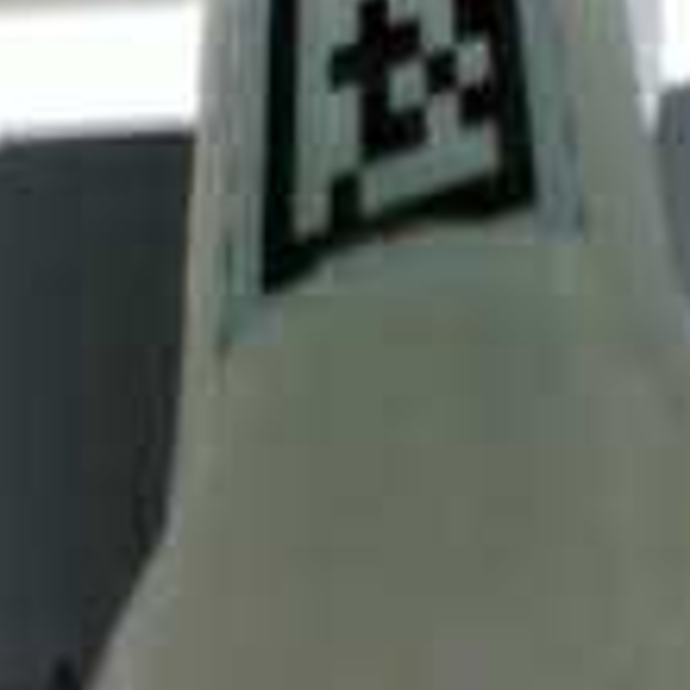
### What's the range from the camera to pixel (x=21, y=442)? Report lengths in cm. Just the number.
31.6

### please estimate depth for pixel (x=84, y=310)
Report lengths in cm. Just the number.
29.2

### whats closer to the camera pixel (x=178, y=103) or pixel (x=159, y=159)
pixel (x=178, y=103)

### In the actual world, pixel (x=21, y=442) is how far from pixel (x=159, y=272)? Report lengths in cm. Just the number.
6.3

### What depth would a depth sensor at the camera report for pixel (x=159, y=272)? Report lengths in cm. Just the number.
28.6

